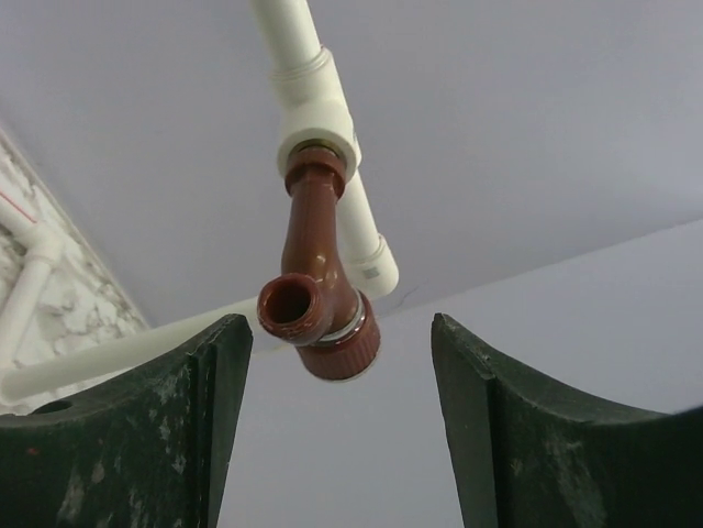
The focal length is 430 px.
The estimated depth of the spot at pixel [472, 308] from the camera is 67.5 cm.
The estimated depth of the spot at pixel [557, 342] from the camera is 57.9 cm.
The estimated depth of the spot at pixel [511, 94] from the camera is 54.4 cm.
